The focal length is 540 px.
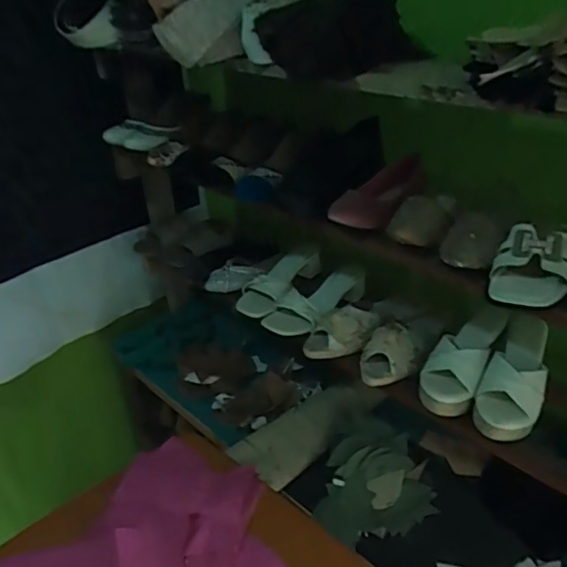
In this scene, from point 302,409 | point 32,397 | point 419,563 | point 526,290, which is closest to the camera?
point 526,290

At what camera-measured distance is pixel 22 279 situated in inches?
49.26

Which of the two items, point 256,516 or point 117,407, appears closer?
point 256,516

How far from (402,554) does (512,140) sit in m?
0.695

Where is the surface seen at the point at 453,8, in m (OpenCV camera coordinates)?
(0.253, -0.411, 0.802)

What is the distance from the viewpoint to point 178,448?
3.108ft

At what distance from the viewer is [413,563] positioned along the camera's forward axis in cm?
85.1

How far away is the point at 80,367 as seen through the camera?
136.7cm

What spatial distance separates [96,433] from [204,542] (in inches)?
29.37

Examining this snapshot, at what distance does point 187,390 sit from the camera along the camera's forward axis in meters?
1.243

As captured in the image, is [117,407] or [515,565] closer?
[515,565]

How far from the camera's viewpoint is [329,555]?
76.0 cm

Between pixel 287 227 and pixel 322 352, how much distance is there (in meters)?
0.340

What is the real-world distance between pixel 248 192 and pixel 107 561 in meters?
0.634

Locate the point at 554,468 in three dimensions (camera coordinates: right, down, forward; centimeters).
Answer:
(34.8, 23.8, 69.2)

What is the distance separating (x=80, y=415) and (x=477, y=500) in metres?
0.989

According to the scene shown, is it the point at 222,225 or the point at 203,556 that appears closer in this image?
the point at 203,556

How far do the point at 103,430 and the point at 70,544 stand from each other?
0.659 meters

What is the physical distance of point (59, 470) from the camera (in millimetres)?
1423

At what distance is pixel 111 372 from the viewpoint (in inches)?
55.17

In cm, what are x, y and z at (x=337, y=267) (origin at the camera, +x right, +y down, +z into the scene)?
(10.7, -3.1, 106.5)

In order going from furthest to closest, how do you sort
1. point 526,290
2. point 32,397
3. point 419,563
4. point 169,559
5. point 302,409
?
point 32,397, point 302,409, point 419,563, point 169,559, point 526,290

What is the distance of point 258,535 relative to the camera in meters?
0.791
